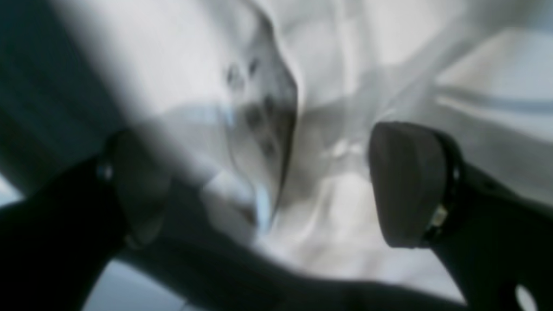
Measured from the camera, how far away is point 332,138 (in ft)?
0.453

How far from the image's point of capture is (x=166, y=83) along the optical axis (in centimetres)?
12.9

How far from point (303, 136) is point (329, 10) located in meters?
0.058

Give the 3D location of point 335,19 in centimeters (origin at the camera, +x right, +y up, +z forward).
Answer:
(2.1, 4.8, 10.3)

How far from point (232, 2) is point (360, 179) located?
0.096 m

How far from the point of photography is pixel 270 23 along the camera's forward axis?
0.110 metres

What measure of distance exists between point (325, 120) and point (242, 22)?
0.053 m

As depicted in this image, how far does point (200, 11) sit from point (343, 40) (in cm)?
5.7

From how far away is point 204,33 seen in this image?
12.2 cm

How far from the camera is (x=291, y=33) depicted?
11.1cm

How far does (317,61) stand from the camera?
11.5 cm

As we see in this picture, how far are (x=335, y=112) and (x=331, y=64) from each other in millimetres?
22

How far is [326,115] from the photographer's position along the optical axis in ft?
0.430

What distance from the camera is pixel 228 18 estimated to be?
113mm

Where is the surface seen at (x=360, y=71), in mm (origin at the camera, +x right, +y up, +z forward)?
(32, 32, 113)

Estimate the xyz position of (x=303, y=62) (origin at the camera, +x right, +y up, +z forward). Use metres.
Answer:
(0.011, 0.037, 0.118)

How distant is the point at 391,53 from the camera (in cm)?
10.4

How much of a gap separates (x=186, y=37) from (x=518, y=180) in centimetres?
14.3
